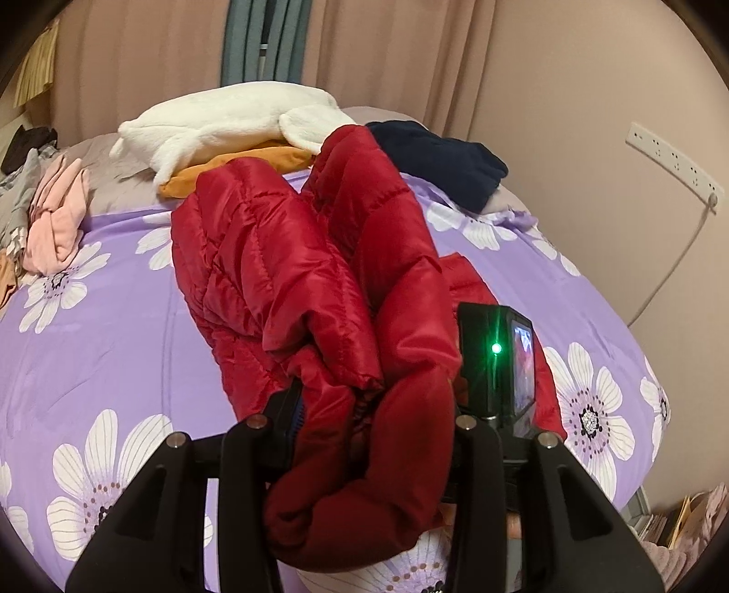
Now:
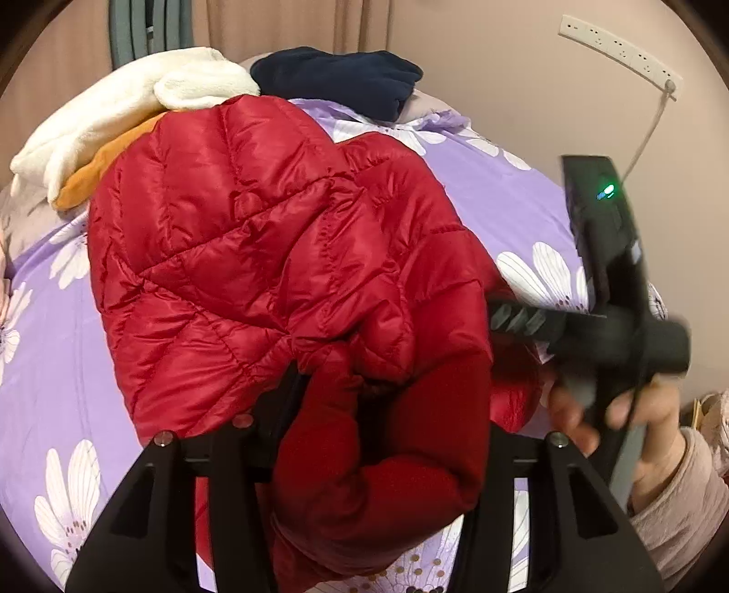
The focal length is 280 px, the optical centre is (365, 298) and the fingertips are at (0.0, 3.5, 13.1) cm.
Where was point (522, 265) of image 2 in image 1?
[558, 359]
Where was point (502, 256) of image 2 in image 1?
[545, 350]
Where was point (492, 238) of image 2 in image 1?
[541, 335]
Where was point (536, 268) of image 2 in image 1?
[568, 363]
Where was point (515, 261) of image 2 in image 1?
[554, 355]
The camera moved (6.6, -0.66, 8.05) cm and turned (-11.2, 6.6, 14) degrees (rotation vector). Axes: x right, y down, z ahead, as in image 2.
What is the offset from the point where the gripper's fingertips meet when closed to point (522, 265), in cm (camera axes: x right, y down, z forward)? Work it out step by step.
In image 1: (558, 359)
Lens distortion: too large to triangulate
Depth by eye ≈ 28.6 cm
Right of the camera ≈ 18.1 cm
Down from the camera ≈ -3.8 cm
From the fingertips = (right, down, depth) − fingertips = (18.1, -3.8, 28.6) − (0.0, 3.5, 13.1) = (18.1, -7.3, 15.5) cm
Would closing now pinch that exact spot? no
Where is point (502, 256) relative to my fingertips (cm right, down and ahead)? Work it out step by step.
In image 1: (545, 350)
Lens distortion: too large to triangulate
Depth by eye ≈ 29.1 cm
Right of the camera ≈ 15.6 cm
Down from the camera ≈ -4.8 cm
From the fingertips = (right, down, depth) − fingertips = (15.6, -4.8, 29.1) − (0.0, 3.5, 13.1) = (15.6, -8.3, 16.0) cm
Would closing now pinch that exact spot? no
